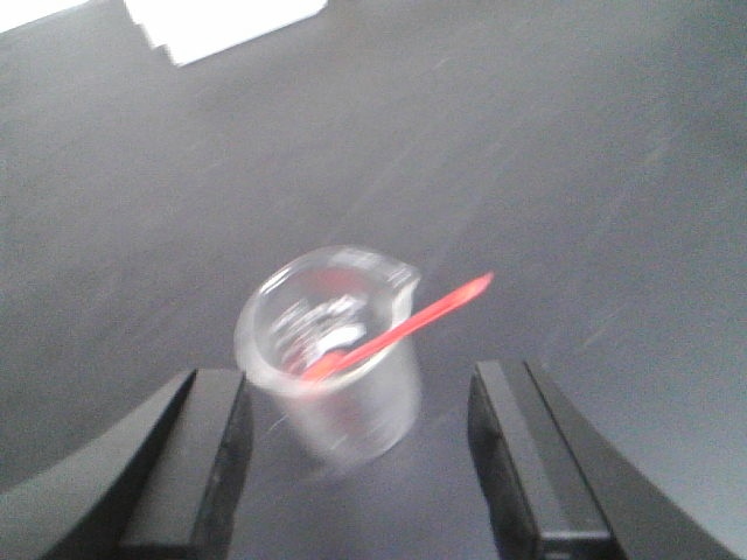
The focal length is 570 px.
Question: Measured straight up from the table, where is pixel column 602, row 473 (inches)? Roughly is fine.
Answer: 6 inches

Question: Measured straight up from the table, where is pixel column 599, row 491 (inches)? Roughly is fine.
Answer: 6 inches

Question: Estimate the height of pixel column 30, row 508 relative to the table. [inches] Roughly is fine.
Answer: 7 inches

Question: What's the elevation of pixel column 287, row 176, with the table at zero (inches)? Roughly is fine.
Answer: 0 inches

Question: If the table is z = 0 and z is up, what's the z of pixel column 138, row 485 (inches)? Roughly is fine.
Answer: 6 inches

